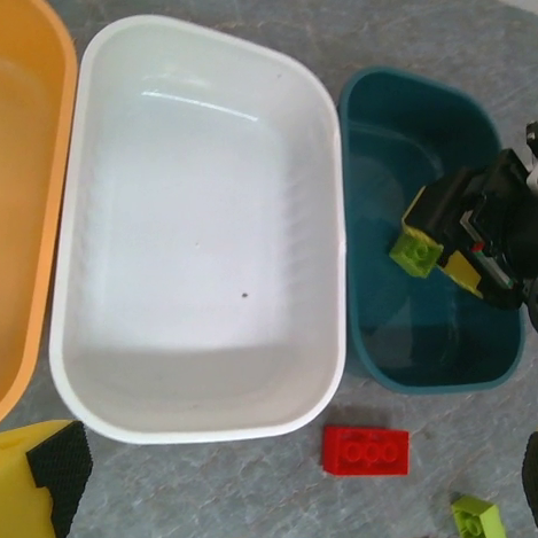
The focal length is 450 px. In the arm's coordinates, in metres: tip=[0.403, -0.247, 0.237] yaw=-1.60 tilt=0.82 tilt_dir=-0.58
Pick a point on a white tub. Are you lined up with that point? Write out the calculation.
White tub: at (192, 252)
Where the gripper would land if lowered vertically: (140, 402)
Offset right in the image ≈ 0.028 m
Offset up in the image ≈ 0.099 m
Image right, in the arm's axes = (cos(yaw), sin(yaw)) = (cos(-1.60), sin(-1.60)) = (-0.029, -1.000)
Image up, in the arm's axes = (-sin(yaw), cos(yaw)) = (1.000, -0.029)
Move = offset right × image right + offset up × image up = 0.028 × (-0.029, -1.000) + 0.099 × (1.000, -0.029) = (0.098, -0.031) m
Target = tip + move = (0.403, -0.247) + (0.098, -0.031) = (0.501, -0.278) m
Distance to move = √(0.098² + (-0.031)²) = 0.103 m
Lined up (within 0.02 m)? 0.103 ≥ 0.02, so no
